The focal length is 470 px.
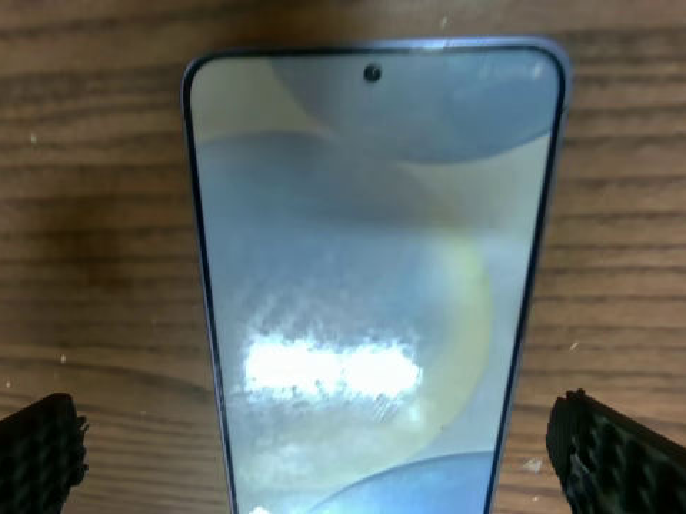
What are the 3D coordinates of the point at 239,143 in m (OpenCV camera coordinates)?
(-0.021, -0.023, 0.093)

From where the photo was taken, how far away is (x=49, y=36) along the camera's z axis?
8.9 cm

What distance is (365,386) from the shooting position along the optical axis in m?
0.114

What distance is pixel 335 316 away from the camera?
10.7 cm

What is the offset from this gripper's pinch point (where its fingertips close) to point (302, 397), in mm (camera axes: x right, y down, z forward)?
(-2, 1, 20)

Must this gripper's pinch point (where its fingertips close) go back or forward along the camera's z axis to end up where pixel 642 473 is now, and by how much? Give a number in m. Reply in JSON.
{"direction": "back", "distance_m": 0.024}

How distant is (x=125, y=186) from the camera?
0.334 ft

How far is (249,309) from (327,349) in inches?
0.82

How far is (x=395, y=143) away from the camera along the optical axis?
9.3 cm

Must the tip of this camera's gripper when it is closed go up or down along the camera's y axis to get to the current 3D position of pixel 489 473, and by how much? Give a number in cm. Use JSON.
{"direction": "down", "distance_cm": 2.5}

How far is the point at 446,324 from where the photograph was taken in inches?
4.27

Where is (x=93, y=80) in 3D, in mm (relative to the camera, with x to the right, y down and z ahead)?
(-52, -37, 93)

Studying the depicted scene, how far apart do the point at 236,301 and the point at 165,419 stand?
5.0cm

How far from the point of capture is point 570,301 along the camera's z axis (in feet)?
0.393

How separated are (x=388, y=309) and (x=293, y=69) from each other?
5.5 centimetres

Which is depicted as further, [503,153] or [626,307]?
[626,307]

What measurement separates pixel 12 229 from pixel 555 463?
12.9 centimetres

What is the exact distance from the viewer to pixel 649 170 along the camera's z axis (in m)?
0.108

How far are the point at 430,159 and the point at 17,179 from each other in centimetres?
9.1

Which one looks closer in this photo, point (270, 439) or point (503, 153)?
point (503, 153)

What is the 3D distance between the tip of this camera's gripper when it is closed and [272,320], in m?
0.024

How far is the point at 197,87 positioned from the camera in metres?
0.089

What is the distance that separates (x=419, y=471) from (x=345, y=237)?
0.235 ft

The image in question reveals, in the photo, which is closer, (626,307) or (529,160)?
(529,160)

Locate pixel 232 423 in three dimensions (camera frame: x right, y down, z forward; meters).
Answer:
(-0.029, 0.043, 0.119)
